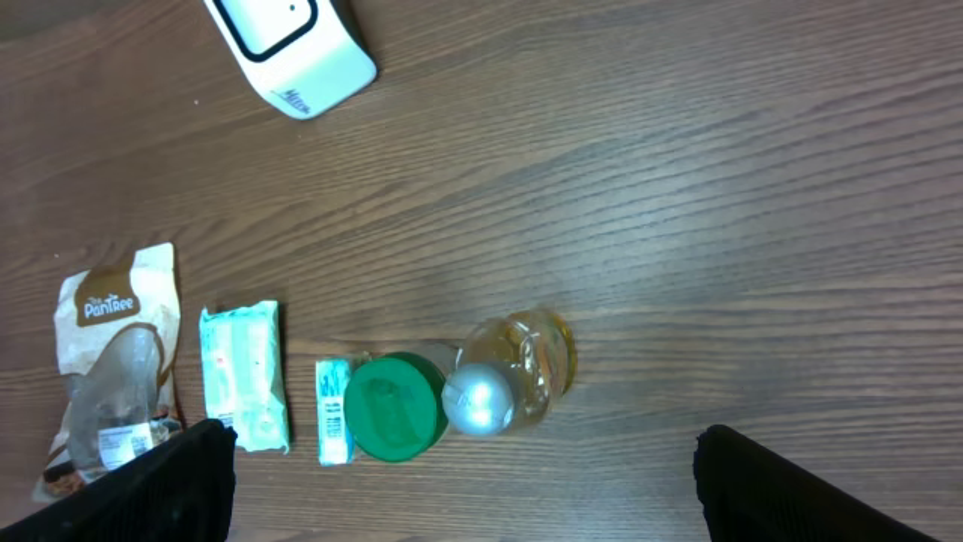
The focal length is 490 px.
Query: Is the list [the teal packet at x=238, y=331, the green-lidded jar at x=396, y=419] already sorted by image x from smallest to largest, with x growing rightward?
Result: yes
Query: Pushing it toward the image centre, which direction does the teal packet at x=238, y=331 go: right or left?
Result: right
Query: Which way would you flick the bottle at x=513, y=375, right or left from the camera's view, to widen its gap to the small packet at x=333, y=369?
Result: right
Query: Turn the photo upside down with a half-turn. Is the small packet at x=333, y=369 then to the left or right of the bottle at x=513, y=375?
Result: right
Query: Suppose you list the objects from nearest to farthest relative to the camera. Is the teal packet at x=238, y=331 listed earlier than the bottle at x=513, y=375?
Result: no
